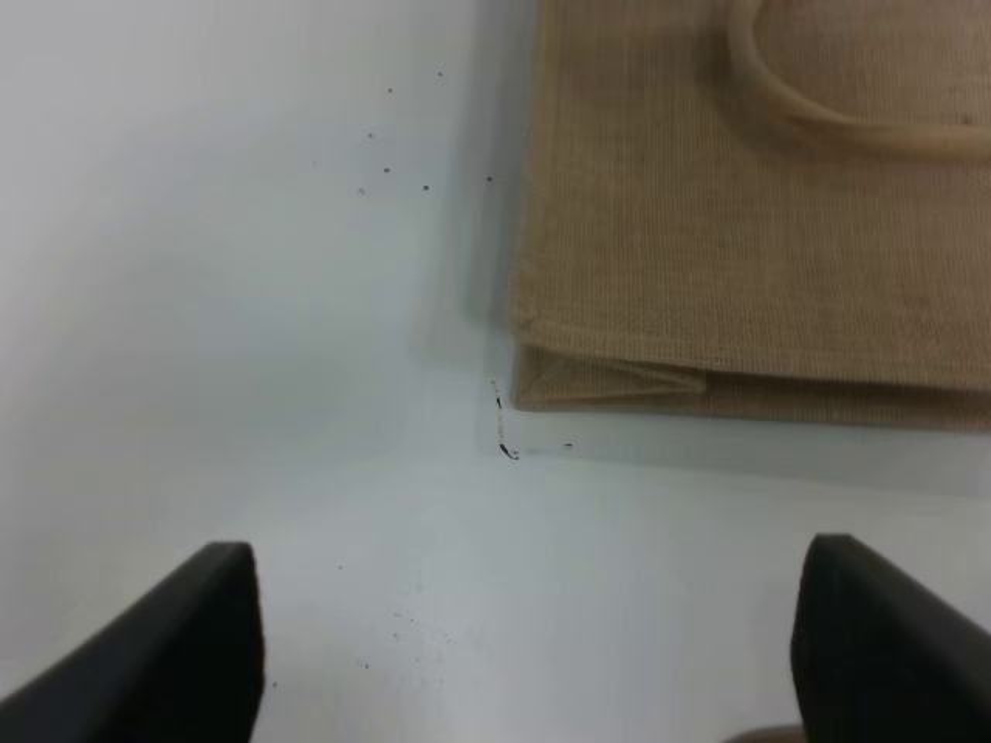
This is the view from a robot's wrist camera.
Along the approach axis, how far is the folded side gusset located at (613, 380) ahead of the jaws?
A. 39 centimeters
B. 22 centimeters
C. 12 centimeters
B
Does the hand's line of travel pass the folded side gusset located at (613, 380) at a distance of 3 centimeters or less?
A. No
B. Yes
A
